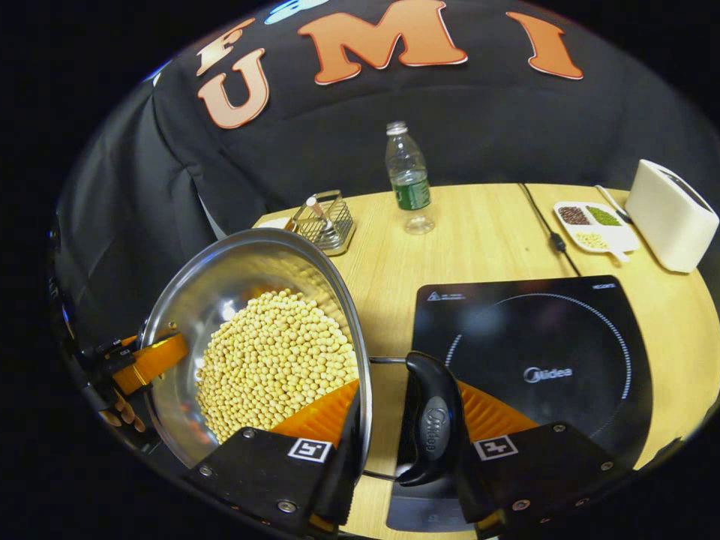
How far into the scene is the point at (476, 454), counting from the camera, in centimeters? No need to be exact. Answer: approx. 5 cm
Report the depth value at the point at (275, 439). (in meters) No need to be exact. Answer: approx. 0.06 m
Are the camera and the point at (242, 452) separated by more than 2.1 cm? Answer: yes
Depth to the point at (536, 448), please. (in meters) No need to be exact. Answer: approx. 0.04 m
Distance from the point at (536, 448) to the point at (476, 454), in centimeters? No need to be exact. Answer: approx. 2 cm
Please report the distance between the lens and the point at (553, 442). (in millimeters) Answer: approx. 40 mm
